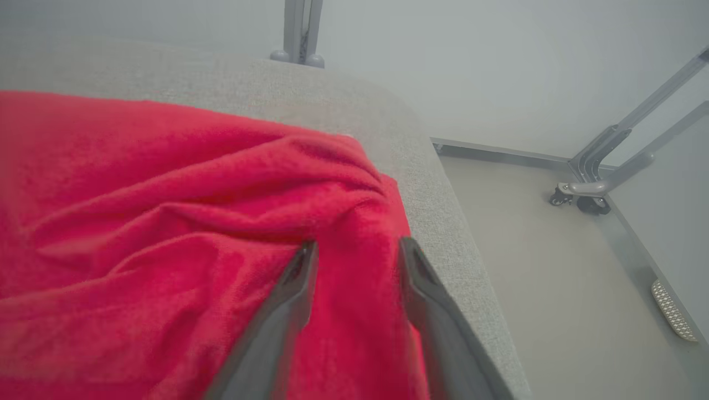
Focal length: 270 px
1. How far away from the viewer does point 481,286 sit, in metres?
roughly 0.187 m
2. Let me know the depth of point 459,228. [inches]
roughly 8.5 in
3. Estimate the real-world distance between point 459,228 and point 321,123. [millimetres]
roughly 158 mm
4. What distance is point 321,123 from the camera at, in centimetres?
roughly 26.1 cm
